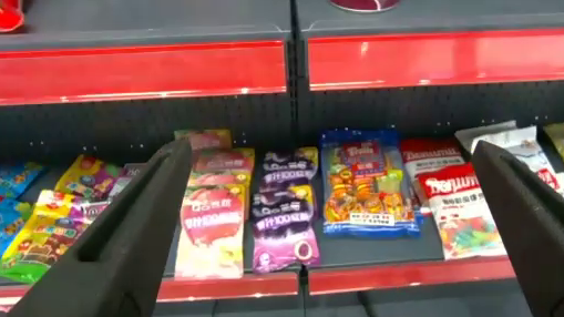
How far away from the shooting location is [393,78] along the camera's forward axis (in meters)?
0.28

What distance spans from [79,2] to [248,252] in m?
0.42

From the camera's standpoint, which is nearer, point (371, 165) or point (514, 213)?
point (514, 213)

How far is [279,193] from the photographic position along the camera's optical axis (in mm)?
667

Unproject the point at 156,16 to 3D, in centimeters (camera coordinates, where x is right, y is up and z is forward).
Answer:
(-10.2, 11.7, 30.8)

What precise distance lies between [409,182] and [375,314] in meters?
0.43

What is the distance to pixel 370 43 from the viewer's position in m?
0.27

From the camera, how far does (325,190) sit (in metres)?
0.64

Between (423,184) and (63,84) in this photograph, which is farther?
(423,184)

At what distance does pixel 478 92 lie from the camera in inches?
27.32

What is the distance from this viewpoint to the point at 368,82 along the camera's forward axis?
0.922 ft

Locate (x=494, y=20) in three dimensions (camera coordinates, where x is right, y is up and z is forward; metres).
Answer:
(0.162, 0.105, 0.264)

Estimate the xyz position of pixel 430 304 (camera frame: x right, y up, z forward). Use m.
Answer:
(0.391, -0.382, 0.908)

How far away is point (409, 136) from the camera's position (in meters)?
0.76

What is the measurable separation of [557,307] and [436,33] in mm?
230

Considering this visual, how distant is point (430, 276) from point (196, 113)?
519 mm

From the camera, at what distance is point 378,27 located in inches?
10.65

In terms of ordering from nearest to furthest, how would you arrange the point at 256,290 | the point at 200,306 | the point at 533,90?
the point at 256,290
the point at 533,90
the point at 200,306

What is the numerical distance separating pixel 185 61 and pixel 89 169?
57.9cm

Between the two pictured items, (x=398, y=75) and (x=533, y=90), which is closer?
(x=398, y=75)

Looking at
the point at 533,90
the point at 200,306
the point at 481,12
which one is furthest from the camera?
the point at 200,306

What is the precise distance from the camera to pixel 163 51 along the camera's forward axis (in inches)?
11.01

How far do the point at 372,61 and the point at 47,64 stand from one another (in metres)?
0.25
